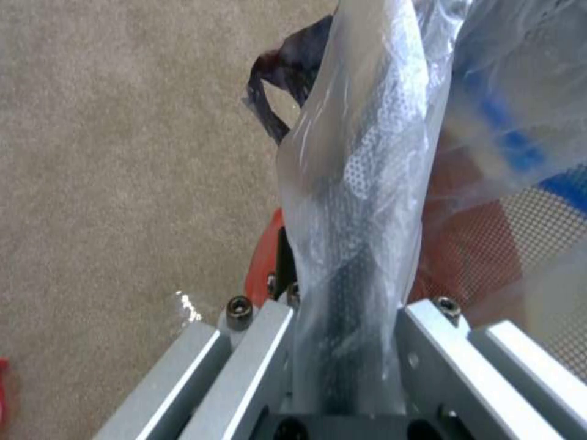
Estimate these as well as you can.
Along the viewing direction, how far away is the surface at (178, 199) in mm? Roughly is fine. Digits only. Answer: 464
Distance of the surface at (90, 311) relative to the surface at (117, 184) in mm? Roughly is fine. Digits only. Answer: 141
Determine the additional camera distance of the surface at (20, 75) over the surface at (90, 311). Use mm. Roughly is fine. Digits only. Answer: 63
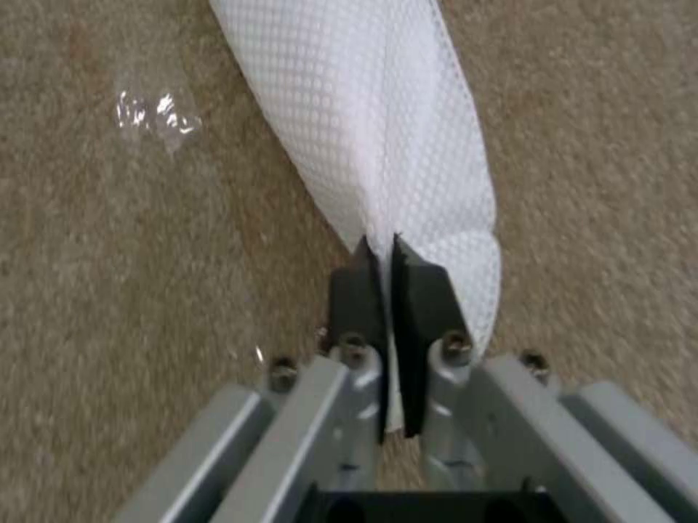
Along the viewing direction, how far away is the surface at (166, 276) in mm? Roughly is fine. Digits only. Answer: 140
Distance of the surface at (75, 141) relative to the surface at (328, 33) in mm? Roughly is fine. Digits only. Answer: 110
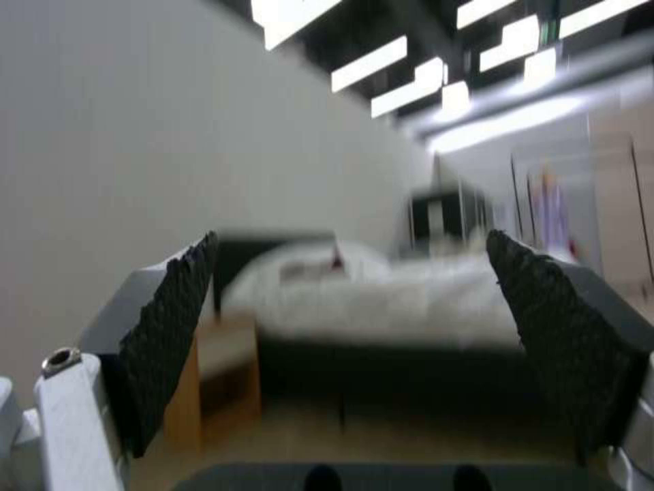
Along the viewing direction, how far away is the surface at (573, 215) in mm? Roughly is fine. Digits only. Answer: 4107
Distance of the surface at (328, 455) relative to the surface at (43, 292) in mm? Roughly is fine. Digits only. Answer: 1447
